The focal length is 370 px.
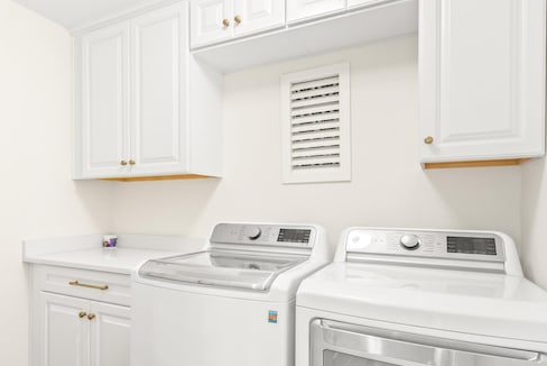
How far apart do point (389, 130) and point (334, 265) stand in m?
0.77

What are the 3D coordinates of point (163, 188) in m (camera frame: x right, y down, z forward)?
(-0.77, 0.04, 2.51)

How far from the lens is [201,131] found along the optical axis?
214cm

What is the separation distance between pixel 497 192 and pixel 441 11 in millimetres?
818

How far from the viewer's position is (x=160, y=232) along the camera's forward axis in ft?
8.18

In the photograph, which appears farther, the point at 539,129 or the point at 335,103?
the point at 335,103

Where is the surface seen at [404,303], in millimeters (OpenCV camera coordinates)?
(371, 346, 1072)

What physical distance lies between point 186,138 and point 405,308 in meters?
1.43

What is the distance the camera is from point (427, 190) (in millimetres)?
1861

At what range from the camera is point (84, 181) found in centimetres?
249

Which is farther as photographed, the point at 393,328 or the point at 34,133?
the point at 34,133

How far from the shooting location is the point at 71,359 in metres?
1.90

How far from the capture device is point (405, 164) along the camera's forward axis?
1904mm

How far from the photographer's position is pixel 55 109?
234cm

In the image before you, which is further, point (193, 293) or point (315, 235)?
point (315, 235)

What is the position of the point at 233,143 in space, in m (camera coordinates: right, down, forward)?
(-0.25, -0.24, 2.30)

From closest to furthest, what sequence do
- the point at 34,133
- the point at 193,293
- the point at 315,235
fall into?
1. the point at 193,293
2. the point at 315,235
3. the point at 34,133

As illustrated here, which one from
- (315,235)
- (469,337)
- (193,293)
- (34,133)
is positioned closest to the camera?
(469,337)

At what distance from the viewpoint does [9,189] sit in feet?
6.62

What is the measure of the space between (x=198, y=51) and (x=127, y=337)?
155 centimetres

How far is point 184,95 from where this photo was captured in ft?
6.79

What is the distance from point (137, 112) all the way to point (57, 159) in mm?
669

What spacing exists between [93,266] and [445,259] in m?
1.67
